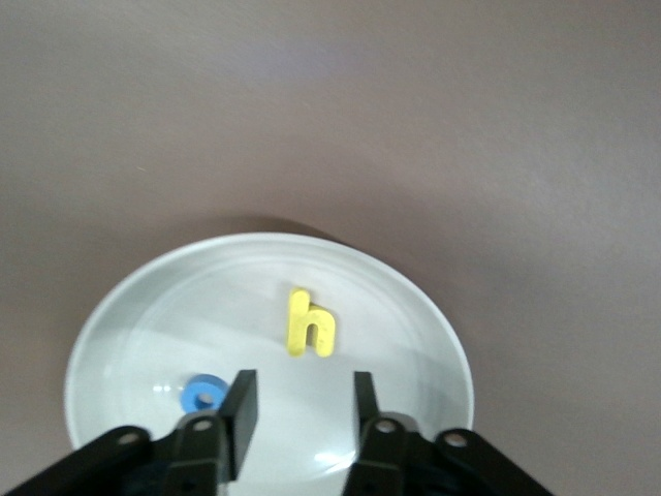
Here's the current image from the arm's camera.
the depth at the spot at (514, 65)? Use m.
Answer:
Somewhere near 0.177m.
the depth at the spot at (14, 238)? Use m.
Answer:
Somewhere near 0.192m.
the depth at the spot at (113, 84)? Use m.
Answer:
Somewhere near 0.173m.
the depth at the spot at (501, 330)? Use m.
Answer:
Somewhere near 0.215m.
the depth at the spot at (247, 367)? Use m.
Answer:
Somewhere near 0.211m.
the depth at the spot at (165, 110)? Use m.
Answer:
Somewhere near 0.177m.
